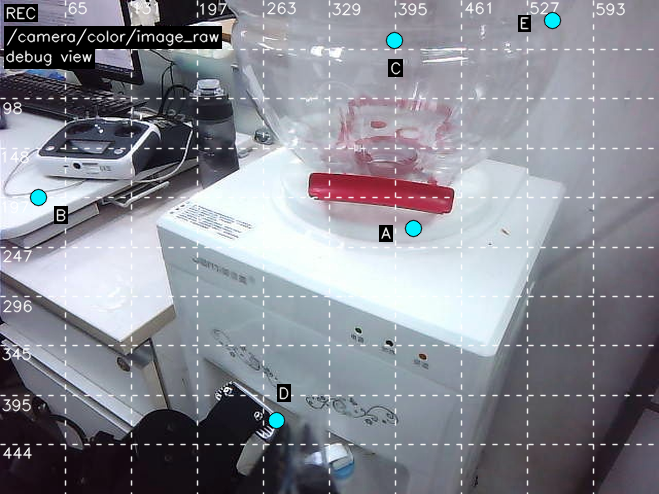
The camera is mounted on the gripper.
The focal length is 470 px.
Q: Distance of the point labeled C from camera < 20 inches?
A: Yes.
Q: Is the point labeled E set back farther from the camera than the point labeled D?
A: No.
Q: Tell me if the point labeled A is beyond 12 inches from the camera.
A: Yes.
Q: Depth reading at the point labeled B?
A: 28.9 inches.
